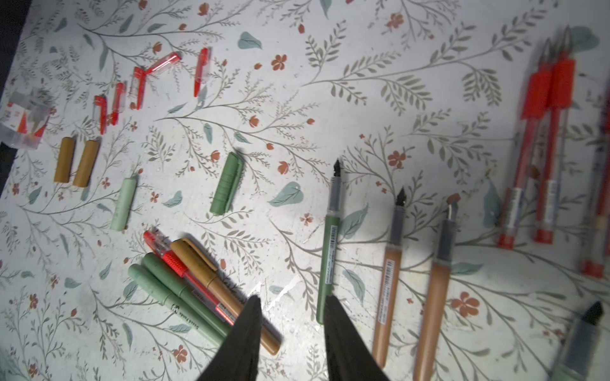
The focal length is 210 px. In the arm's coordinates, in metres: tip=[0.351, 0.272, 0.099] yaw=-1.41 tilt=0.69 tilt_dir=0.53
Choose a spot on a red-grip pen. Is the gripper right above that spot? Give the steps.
Red-grip pen: pixel (534, 107)
Spot straight below the gripper: (325, 272)
Gap right in the image ≈ 0.144 m
Gap up in the image ≈ 0.107 m
Image right, in the arm's axes = (cos(yaw), sin(yaw)) = (cos(-1.41), sin(-1.41)) = (0.160, -0.987)
Image up, in the arm's axes = (-sin(yaw), cos(yaw)) = (0.987, 0.160)
Move = gap right × image right + gap up × image up = 0.144 × (0.160, -0.987) + 0.107 × (0.987, 0.160) = (0.129, -0.125) m
Goal = tip + move = (0.351, 0.272) + (0.129, -0.125) = (0.480, 0.147) m
Length of the move = √(0.129² + (-0.125)²) = 0.180 m
Lined up (within 0.02 m)? 0.180 ≥ 0.02, so no
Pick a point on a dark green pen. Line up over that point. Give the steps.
Dark green pen: pixel (331, 224)
Spot straight below the gripper: (325, 272)
Gap right in the image ≈ 0.006 m
Gap up in the image ≈ 0.036 m
Image right, in the arm's axes = (cos(yaw), sin(yaw)) = (cos(-1.41), sin(-1.41)) = (0.160, -0.987)
Image up, in the arm's axes = (-sin(yaw), cos(yaw)) = (0.987, 0.160)
Move = gap right × image right + gap up × image up = 0.006 × (0.160, -0.987) + 0.036 × (0.987, 0.160) = (0.036, 0.000) m
Goal = tip + move = (0.351, 0.272) + (0.036, 0.000) = (0.387, 0.272) m
Length of the move = √(0.036² + 0.000²) = 0.036 m
Lined up before the move (within 0.02 m)? 0.036 ≥ 0.02, so no
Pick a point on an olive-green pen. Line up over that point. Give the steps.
Olive-green pen: pixel (138, 273)
Spot straight below the gripper: (325, 272)
Gap right in the image ≈ -0.193 m
Gap up in the image ≈ -0.012 m
Image right, in the arm's axes = (cos(yaw), sin(yaw)) = (cos(-1.41), sin(-1.41)) = (0.160, -0.987)
Image up, in the arm's axes = (-sin(yaw), cos(yaw)) = (0.987, 0.160)
Move = gap right × image right + gap up × image up = -0.193 × (0.160, -0.987) + (-0.012) × (0.987, 0.160) = (-0.043, 0.189) m
Goal = tip + move = (0.351, 0.272) + (-0.043, 0.189) = (0.308, 0.461) m
Length of the move = √((-0.043)² + 0.189²) = 0.194 m
Lined up before the move (within 0.02 m)? 0.194 ≥ 0.02, so no
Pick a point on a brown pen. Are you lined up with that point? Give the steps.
Brown pen: pixel (200, 265)
Spot straight below the gripper: (325, 272)
Gap right in the image ≈ -0.119 m
Gap up in the image ≈ -0.001 m
Image right, in the arm's axes = (cos(yaw), sin(yaw)) = (cos(-1.41), sin(-1.41)) = (0.160, -0.987)
Image up, in the arm's axes = (-sin(yaw), cos(yaw)) = (0.987, 0.160)
Move = gap right × image right + gap up × image up = -0.119 × (0.160, -0.987) + (-0.001) × (0.987, 0.160) = (-0.020, 0.117) m
Goal = tip + move = (0.351, 0.272) + (-0.020, 0.117) = (0.331, 0.389) m
Length of the move = √((-0.020)² + 0.117²) = 0.119 m
Lined up (within 0.02 m)? 0.119 ≥ 0.02, so no
